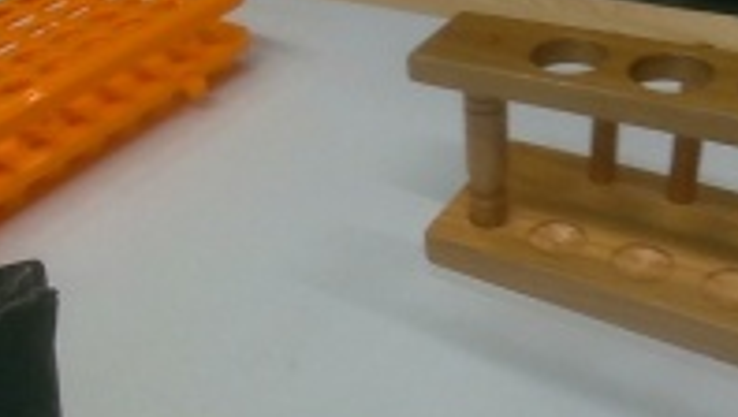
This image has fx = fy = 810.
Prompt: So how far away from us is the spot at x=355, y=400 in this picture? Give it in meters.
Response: 0.255 meters from the camera.

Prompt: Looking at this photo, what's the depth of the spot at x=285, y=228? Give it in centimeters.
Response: It's roughly 33.1 centimeters from the lens.

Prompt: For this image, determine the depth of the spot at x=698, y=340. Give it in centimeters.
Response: Looks like 24.9 centimeters.

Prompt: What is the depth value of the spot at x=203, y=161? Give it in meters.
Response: Estimated at 0.381 meters.

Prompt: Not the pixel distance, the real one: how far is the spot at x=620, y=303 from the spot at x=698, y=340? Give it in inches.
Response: 1.0 inches or so.

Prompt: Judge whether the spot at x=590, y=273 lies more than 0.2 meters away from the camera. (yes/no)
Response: yes

